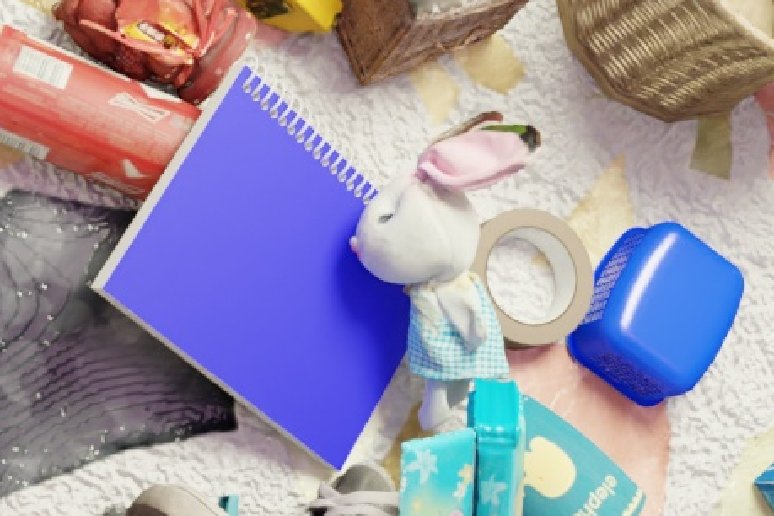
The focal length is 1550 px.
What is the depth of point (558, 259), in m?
1.03
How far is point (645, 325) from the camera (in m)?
1.04
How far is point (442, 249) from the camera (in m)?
0.92
